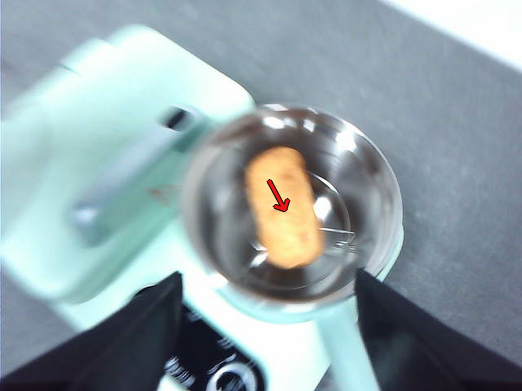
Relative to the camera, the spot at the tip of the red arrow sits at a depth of 0.25 meters.
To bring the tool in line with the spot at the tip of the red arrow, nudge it right.
